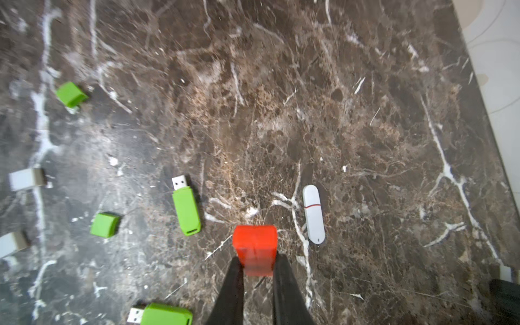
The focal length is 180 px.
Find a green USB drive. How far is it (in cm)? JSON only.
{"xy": [185, 203], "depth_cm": 18.1}
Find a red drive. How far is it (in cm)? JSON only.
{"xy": [255, 239], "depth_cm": 7.0}
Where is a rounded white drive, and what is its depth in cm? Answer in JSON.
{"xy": [311, 195], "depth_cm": 20.3}
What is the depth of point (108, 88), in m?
0.19
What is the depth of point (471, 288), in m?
0.23
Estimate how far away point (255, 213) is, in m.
0.20
